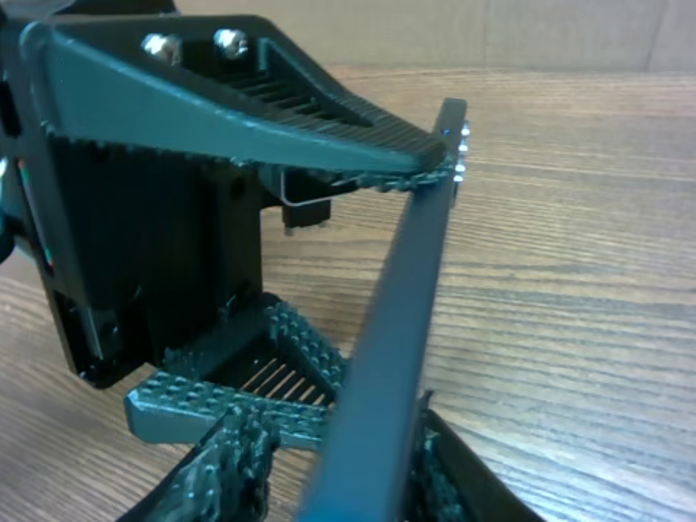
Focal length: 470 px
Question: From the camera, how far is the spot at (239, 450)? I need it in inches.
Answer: ~2.9 inches.

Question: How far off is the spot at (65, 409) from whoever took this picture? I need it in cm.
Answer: ~29.1 centimeters.

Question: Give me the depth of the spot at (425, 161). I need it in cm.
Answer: ~8.7 centimeters.

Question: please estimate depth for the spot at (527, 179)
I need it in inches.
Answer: ~14.3 inches.

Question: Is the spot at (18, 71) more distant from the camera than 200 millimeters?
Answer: No.

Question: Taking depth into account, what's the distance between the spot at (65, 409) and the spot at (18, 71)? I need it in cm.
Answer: ~26.3 centimeters.

